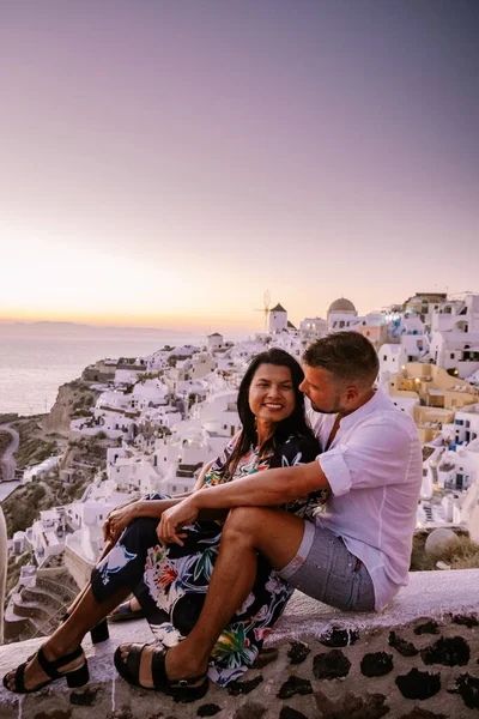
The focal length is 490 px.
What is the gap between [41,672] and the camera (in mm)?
1585

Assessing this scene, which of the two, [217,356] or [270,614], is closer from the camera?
[270,614]

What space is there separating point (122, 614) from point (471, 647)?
1.31 metres

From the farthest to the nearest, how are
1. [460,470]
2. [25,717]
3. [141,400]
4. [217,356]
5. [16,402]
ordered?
1. [16,402]
2. [217,356]
3. [141,400]
4. [460,470]
5. [25,717]

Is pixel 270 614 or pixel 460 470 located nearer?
pixel 270 614

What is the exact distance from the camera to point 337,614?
1.79 metres

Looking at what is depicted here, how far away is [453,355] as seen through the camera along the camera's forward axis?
23891 millimetres

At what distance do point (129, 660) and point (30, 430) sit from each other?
48545 millimetres

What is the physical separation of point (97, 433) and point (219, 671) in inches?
1234

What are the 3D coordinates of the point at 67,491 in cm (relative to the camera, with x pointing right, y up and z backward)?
(-888, -684, -2536)

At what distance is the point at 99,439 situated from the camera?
30766 millimetres

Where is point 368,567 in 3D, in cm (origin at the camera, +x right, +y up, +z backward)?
(45, -72, -170)

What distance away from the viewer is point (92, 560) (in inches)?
498

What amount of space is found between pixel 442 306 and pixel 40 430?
117ft

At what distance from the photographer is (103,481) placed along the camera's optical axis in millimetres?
22047

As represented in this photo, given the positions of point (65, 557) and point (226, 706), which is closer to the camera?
point (226, 706)

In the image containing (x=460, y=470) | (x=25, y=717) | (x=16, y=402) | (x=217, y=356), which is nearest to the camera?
(x=25, y=717)

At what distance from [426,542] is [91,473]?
24.1 meters

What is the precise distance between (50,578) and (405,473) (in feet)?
45.8

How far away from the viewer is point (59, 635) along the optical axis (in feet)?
5.30

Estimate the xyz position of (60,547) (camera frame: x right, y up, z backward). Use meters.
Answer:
(-5.52, -5.78, -15.13)

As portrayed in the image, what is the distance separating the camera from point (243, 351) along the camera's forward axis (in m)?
39.4

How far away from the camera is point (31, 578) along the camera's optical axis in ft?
46.0
